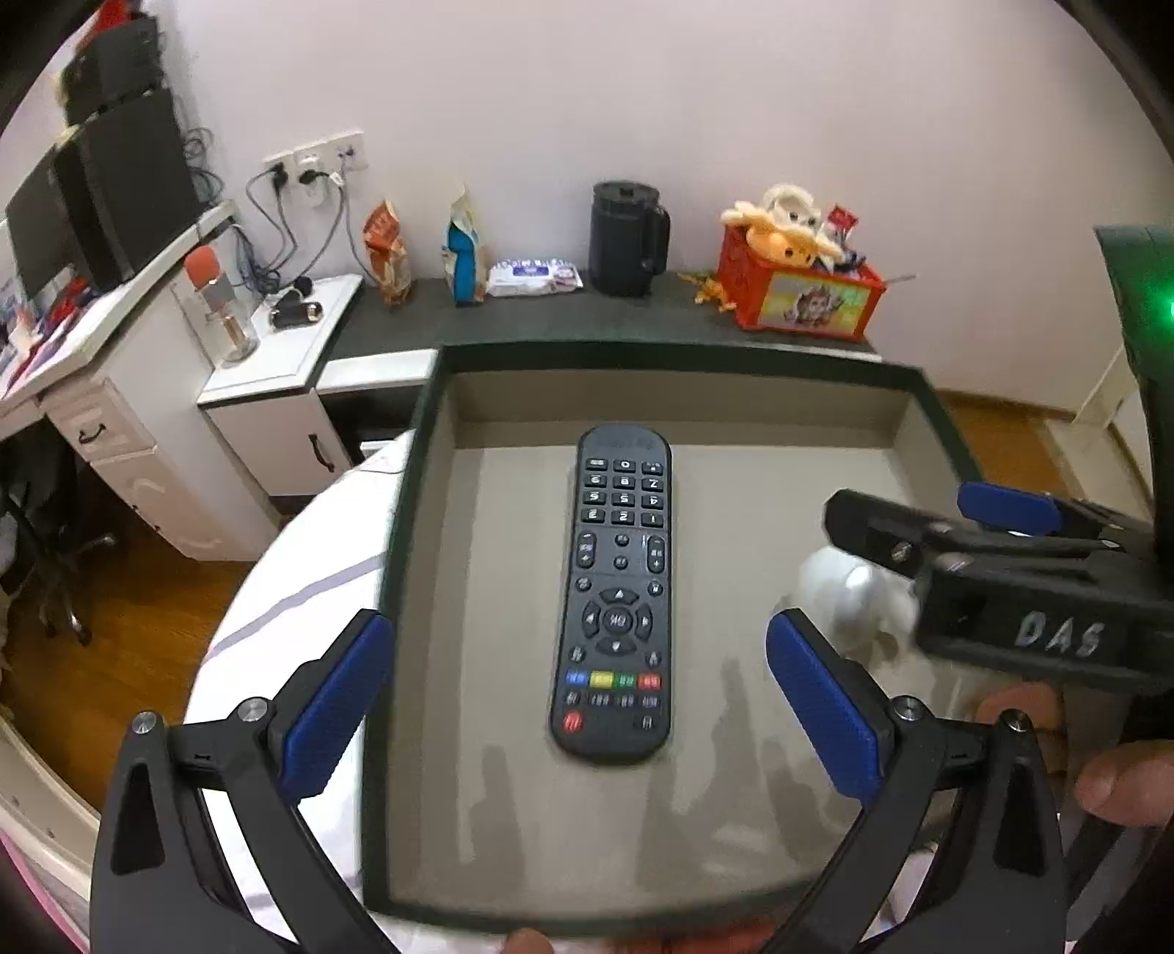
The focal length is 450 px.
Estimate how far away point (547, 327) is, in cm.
81.3
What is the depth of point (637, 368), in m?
0.22
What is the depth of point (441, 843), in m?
0.13
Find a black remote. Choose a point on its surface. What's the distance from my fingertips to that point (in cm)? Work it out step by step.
Where the fingertips would meet: at (575, 600), depth ≈ 13.1 cm
Black remote: at (609, 707), depth ≈ 15.3 cm
Forward = object depth − fingertip depth = 15.3 − 13.1 = 2.2 cm
Right of the fingertips ≈ 1.3 cm
Down from the fingertips ≈ 4.8 cm
Distance = √(forward² + right² + down²) = √(2.2² + 1.3² + 4.8²) = 5.4 cm
